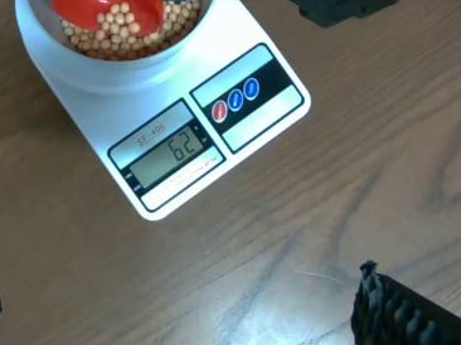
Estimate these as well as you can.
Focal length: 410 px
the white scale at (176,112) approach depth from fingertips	21 cm
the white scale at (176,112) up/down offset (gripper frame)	down by 3 cm
